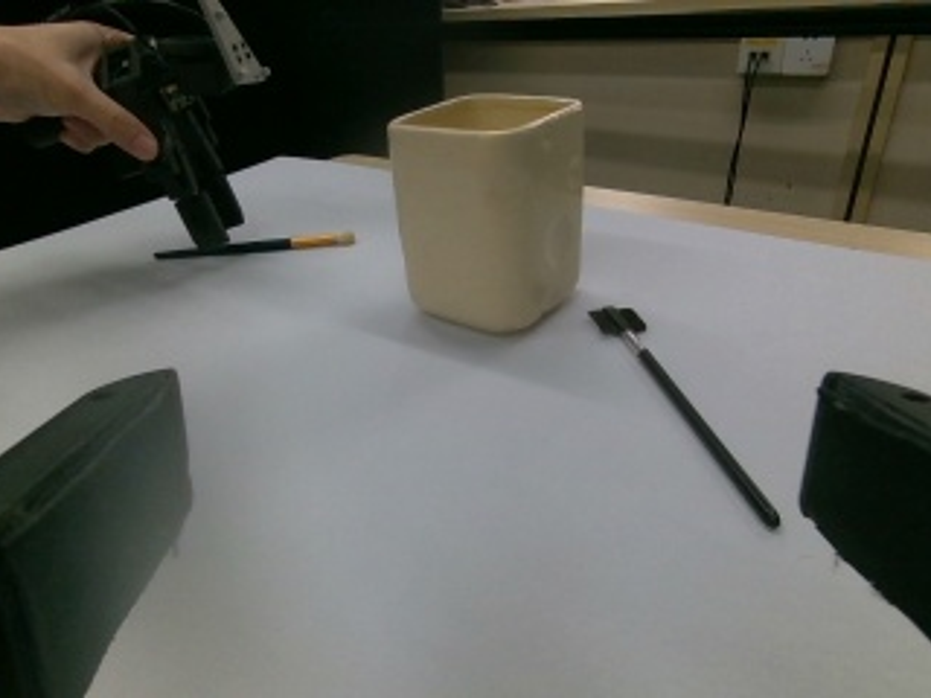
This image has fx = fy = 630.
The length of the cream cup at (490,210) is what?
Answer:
That's around 5.4 in.
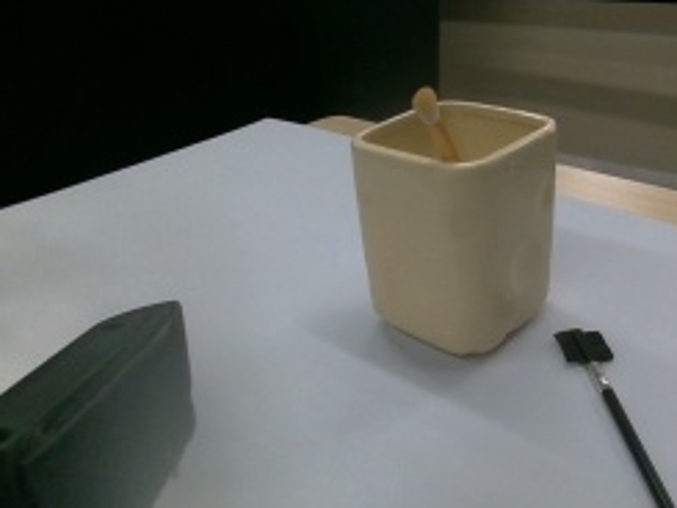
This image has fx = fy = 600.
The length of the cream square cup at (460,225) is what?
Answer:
That's around 5.4 in.
